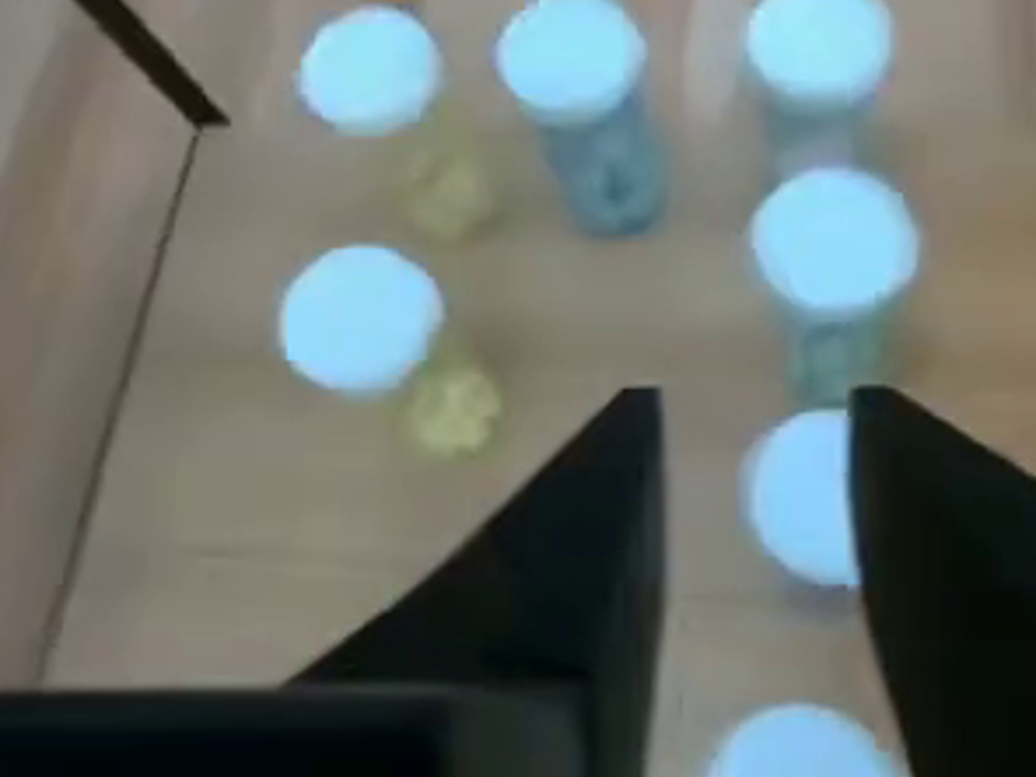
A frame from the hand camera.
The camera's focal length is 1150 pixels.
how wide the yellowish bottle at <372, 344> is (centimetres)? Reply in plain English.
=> Somewhere near 2.2 centimeters.
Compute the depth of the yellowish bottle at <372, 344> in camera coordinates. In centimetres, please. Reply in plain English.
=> Its depth is about 19.5 centimeters.
